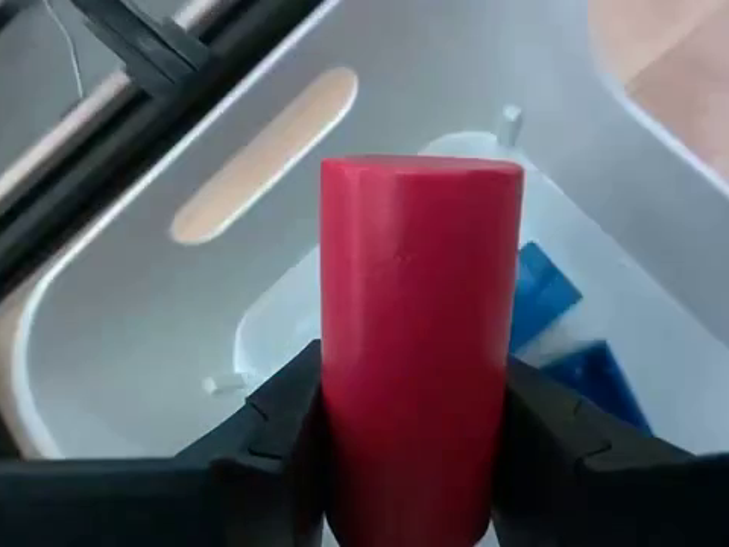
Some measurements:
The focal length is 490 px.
deeper of pixel (667, 181) and pixel (693, 120):
Pixel (693, 120).
additional distance pixel (76, 32) beyond pixel (339, 55):
116.6 cm.
viewer distance to pixel (44, 98):
126.6 cm.
estimated depth of pixel (312, 218):
14.7 cm.
pixel (523, 228) range from camera:
16.2 cm.
